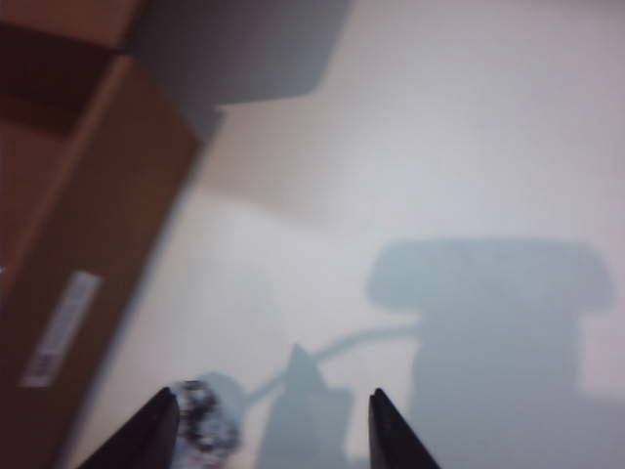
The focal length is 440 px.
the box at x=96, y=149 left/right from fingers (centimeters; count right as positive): -7.0
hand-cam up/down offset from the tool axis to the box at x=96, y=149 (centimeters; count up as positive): 2.6
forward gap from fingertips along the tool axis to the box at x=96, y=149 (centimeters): 8.3
